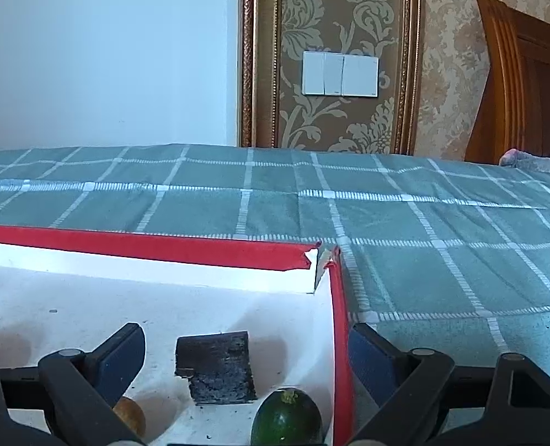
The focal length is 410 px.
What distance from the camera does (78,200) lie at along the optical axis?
0.410 meters

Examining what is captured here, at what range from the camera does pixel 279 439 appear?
0.144 m

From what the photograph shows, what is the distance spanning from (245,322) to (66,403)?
186 mm

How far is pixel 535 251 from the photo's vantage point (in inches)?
13.98

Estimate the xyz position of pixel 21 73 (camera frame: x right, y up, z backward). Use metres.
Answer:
(-0.532, 0.324, -0.713)

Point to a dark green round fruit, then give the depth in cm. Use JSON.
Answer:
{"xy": [287, 420], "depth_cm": 14.5}

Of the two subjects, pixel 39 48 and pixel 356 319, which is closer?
pixel 356 319

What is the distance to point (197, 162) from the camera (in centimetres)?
52.6

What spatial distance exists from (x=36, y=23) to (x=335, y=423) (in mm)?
890

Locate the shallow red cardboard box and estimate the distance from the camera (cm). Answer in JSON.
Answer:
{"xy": [337, 350], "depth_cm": 19.3}

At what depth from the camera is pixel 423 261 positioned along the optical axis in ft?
1.080

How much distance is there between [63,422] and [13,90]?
90.0 cm

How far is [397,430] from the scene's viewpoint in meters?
0.061

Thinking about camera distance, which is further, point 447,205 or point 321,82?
point 321,82

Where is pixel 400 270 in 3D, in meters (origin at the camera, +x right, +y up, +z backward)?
(0.100, -0.037, -0.315)

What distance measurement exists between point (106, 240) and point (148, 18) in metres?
0.660

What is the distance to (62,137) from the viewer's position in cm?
79.9

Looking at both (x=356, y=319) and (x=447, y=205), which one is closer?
(x=356, y=319)

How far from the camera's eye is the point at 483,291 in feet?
0.951
